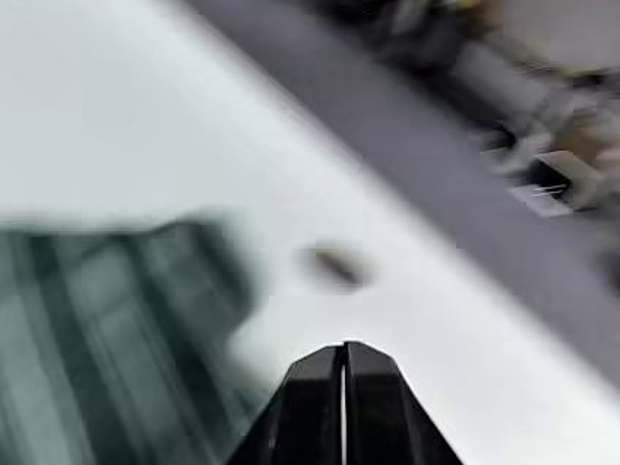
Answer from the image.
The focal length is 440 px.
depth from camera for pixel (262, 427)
2.6 inches
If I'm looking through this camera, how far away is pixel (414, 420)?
2.5 inches
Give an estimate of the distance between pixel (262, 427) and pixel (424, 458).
1.0 inches
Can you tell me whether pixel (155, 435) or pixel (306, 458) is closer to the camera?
pixel (306, 458)
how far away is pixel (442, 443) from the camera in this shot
2.4 inches
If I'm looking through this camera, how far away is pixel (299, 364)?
3.2 inches
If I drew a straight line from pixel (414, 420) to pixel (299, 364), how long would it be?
1.0 inches
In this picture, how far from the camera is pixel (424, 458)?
2.3 inches
